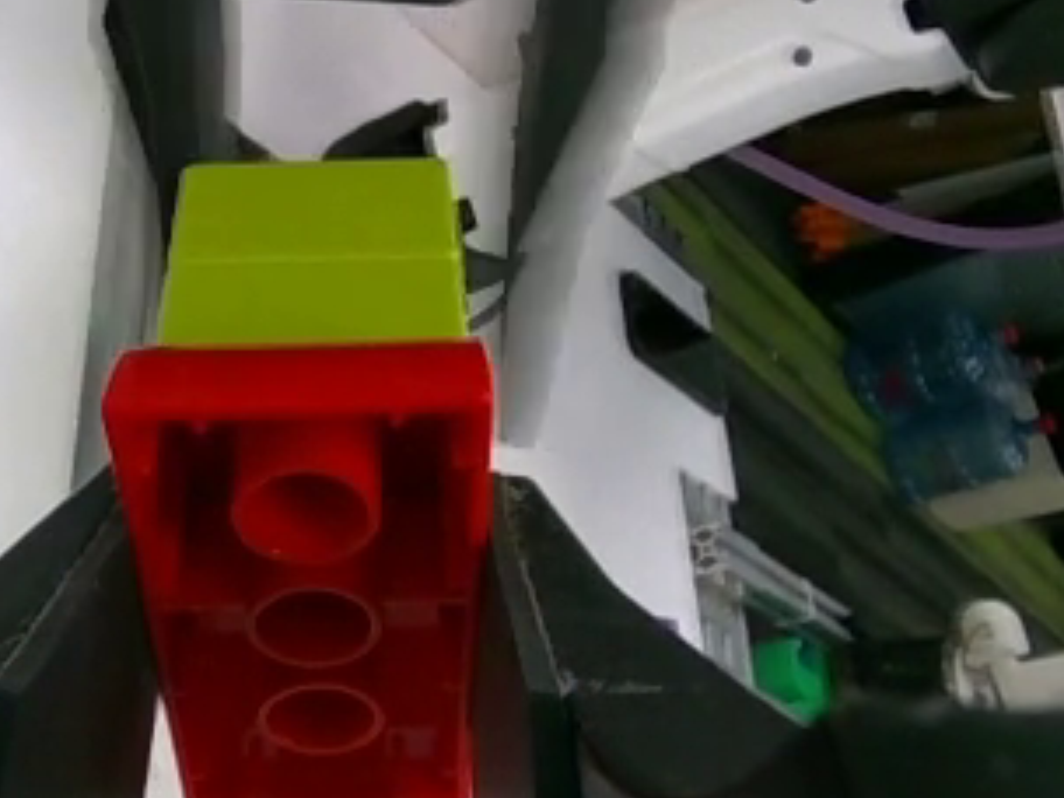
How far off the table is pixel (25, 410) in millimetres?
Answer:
About 0 mm.
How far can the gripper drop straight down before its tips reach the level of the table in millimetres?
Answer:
About 314 mm.
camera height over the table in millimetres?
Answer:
About 407 mm.
